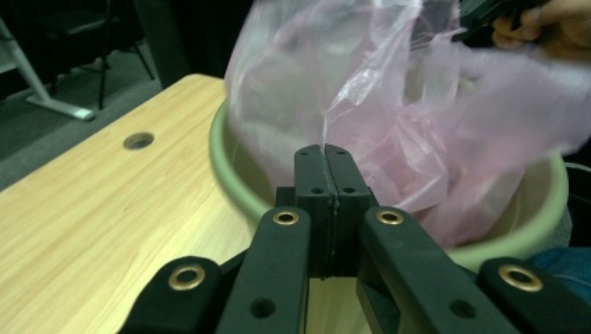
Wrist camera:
true distance the surface at column 215, row 195 to the surface at column 535, row 16 (mm) = 394
true distance the surface at column 91, row 70 to the surface at column 397, row 256 (mm) = 2624
true distance the surface at column 68, row 266 to the surface at column 492, row 244 (mm) = 405
shallower of the surface at column 397, row 256 and the surface at column 492, row 244 = surface at column 397, row 256
the surface at column 91, row 70 vs the surface at column 215, row 195 depth delta (mm) = 1701
the surface at column 27, row 124 or the surface at column 68, row 266 nearer camera = surface at column 68, row 266
